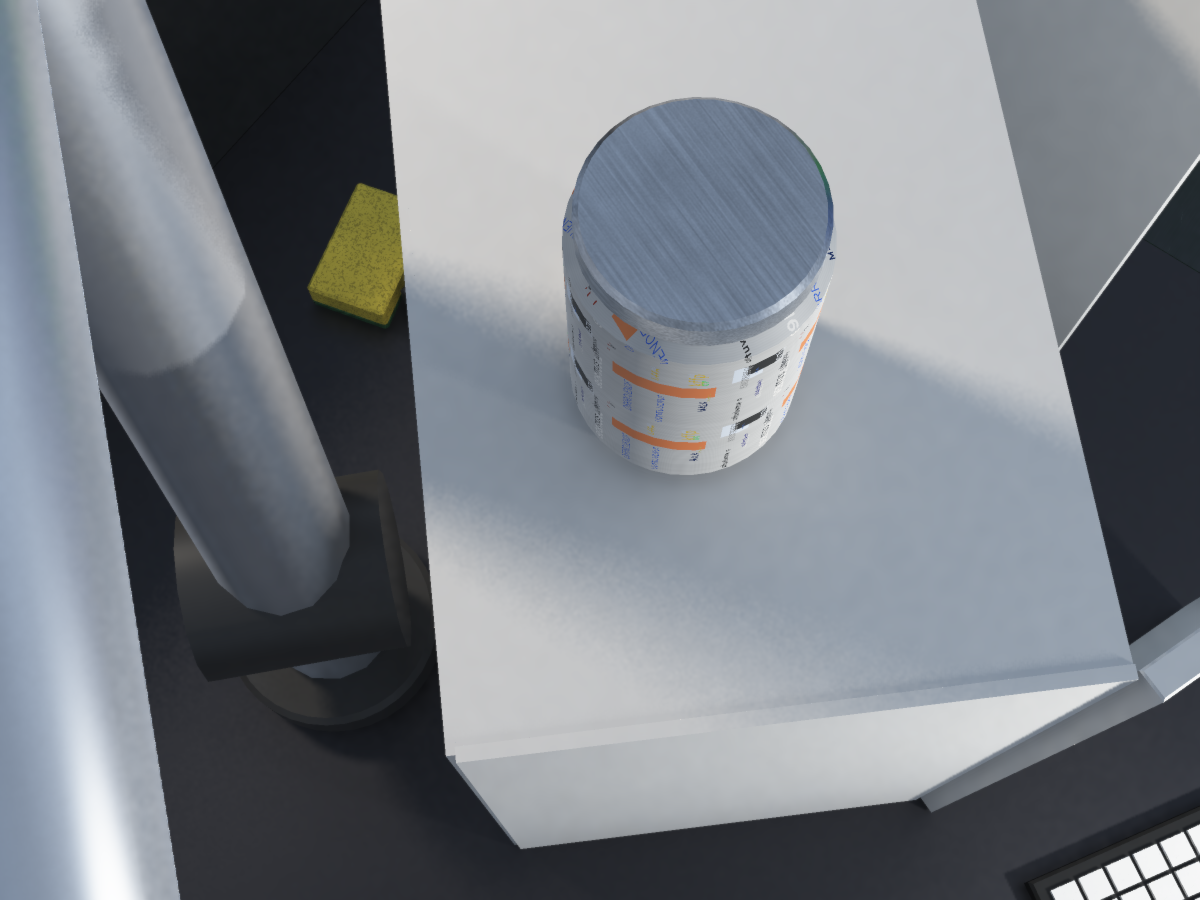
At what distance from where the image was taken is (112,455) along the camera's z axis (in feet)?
3.402

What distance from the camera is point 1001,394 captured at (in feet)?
1.945

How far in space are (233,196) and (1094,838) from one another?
736 millimetres

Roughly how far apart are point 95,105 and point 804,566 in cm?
29.8

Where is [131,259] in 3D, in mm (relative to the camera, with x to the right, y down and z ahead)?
(-169, -69, 546)

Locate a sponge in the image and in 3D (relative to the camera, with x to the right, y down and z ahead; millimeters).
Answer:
[363, 260], at (-165, -132, 1055)

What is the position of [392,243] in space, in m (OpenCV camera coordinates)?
(-0.145, -0.145, 1.059)

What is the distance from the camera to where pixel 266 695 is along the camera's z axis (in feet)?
3.110

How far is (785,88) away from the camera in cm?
63.8

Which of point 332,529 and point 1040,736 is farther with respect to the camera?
point 332,529

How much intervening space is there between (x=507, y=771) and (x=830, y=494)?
16.5 cm

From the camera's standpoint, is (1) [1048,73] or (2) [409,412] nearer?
(1) [1048,73]

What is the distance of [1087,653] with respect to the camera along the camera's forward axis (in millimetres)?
560

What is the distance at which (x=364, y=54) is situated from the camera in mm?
1139

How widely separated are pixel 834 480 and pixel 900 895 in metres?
0.457

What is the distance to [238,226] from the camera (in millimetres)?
1093

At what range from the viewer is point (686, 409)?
1.670 feet

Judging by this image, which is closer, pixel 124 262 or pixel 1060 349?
pixel 124 262
